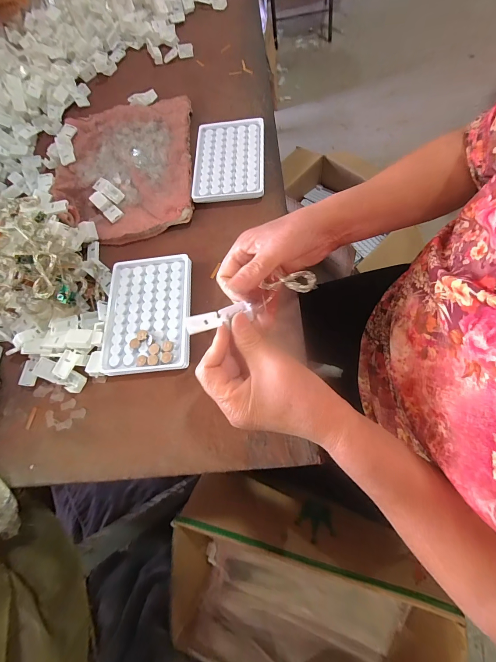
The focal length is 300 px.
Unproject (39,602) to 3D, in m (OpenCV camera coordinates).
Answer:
(-0.217, 0.278, 0.387)

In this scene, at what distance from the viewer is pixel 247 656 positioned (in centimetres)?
64.1

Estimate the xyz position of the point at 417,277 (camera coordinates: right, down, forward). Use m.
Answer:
(0.172, -0.057, 0.284)

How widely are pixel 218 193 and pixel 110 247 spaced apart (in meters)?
0.161

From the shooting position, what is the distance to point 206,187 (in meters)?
0.375

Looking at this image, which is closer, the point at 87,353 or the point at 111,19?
the point at 87,353

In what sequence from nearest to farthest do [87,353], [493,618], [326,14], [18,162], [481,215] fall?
[481,215] < [493,618] < [87,353] < [18,162] < [326,14]

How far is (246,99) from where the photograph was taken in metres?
0.412

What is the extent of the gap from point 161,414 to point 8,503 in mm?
169

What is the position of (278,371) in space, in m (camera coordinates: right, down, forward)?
(0.025, 0.027, 0.232)

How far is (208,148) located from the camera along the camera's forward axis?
15.37 inches

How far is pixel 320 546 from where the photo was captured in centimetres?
50.5

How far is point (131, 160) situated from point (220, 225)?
0.172 m

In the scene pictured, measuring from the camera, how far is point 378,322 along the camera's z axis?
1.388 feet

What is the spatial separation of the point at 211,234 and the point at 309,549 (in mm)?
483

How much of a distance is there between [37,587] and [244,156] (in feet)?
1.820

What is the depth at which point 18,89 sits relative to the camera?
467 millimetres

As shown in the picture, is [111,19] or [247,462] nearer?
[247,462]

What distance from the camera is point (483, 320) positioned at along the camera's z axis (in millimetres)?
194

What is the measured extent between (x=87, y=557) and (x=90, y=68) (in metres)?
0.780

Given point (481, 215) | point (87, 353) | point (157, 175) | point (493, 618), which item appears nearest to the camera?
point (481, 215)

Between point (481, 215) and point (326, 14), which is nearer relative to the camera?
point (481, 215)

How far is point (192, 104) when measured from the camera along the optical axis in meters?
0.423
